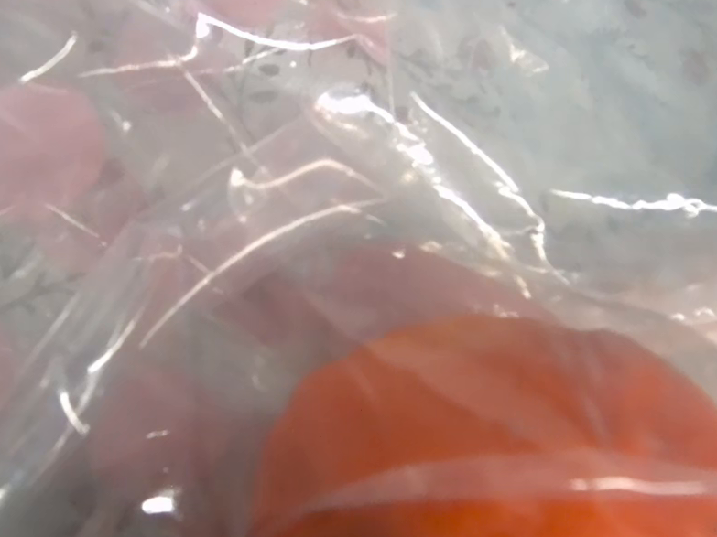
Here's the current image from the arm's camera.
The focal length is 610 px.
| measured depth of the point at 37,359 | 11 cm. |
| the point at 18,181 z distance from camera | 11 cm. |
| greater camera distance (the point at 452,136, the point at 147,128) | The point at 452,136. |
| the point at 62,203 or the point at 287,100 in front | The point at 62,203. |
